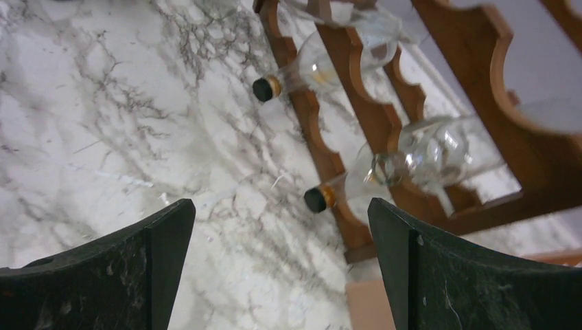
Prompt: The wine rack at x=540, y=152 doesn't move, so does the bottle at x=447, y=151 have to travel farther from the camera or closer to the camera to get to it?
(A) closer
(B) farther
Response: A

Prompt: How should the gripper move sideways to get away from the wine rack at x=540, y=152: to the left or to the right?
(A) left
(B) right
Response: A

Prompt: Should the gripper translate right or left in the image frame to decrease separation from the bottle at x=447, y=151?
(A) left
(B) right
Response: B

